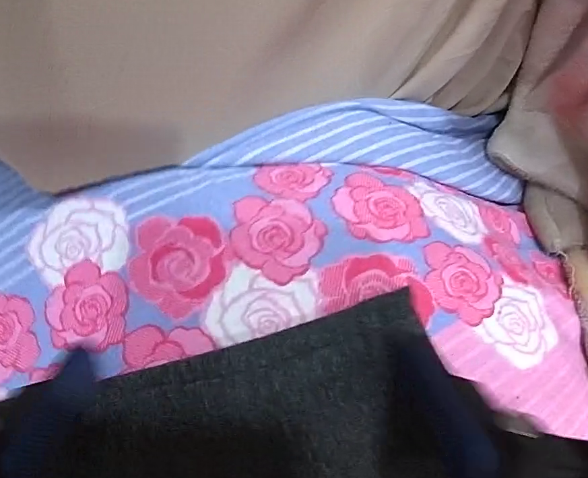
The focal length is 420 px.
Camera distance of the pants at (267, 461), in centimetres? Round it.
Roughly 10 centimetres from the viewpoint.
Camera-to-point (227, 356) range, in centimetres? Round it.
About 12 centimetres.
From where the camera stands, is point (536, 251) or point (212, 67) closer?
The closer one is point (212, 67).
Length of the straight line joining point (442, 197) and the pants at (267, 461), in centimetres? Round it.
About 12 centimetres apart.
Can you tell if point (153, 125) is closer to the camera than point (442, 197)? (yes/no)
Yes
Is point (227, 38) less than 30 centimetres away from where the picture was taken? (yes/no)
Yes
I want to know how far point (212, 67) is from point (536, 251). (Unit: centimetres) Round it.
Looks like 16 centimetres.
